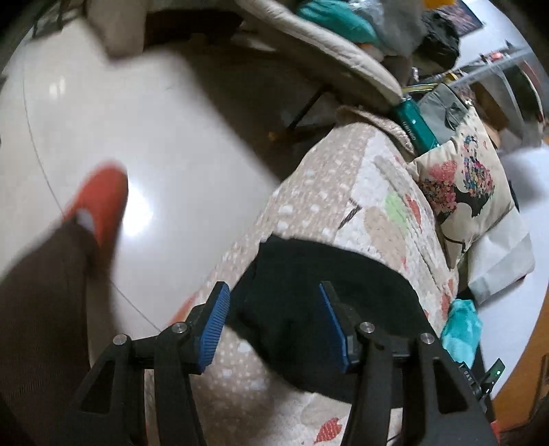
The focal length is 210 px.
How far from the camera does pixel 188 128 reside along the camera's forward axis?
55.2cm

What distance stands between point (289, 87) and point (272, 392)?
1.162 m

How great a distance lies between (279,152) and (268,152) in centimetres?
4.7

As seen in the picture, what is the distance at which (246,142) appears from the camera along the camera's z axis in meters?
0.661

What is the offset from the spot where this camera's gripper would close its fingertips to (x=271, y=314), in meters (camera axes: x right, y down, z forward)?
(-0.002, 0.035, 0.036)

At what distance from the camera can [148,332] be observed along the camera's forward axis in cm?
37.5

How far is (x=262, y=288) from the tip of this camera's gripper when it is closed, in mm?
48

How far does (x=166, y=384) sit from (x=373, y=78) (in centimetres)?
57.9

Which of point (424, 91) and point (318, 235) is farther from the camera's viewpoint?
point (424, 91)

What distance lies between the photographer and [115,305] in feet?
1.142

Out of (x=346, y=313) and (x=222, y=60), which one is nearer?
(x=346, y=313)

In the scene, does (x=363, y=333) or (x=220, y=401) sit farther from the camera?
(x=220, y=401)

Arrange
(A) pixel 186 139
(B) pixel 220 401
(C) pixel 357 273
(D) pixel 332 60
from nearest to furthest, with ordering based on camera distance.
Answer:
(B) pixel 220 401
(C) pixel 357 273
(D) pixel 332 60
(A) pixel 186 139

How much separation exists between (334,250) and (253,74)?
3.114ft

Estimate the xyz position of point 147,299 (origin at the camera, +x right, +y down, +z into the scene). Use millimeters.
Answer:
(-285, 155, 397)

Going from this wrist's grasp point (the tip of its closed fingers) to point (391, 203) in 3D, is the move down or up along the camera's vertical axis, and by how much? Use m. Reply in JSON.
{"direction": "up", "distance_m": 0.085}

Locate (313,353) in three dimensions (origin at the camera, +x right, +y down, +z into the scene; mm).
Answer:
(34, 104, 154)

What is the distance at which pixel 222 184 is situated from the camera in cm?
57.5

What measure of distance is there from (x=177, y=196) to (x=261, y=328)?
443mm

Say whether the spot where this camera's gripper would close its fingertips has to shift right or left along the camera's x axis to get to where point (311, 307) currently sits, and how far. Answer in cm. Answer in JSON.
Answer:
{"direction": "right", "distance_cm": 3.3}

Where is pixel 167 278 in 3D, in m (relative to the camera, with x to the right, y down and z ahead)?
(-0.245, 0.111, 0.437)

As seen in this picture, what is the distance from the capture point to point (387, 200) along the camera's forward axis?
33.7cm

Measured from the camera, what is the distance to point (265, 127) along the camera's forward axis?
0.727 m

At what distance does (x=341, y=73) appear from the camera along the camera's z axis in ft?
1.237

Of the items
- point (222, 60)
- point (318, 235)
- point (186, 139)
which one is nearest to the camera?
point (318, 235)

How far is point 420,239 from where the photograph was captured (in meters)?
0.396

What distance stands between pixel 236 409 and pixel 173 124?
0.674 meters
